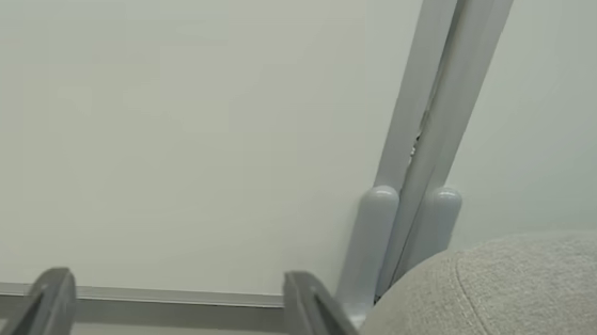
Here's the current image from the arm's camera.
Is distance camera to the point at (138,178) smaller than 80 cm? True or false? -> True.
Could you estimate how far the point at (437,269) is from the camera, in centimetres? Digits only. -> 35.0
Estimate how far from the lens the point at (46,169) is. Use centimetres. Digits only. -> 55.2
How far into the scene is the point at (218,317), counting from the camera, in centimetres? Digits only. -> 73.3
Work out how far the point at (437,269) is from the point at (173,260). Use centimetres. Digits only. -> 36.9
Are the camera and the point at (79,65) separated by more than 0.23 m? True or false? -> True.
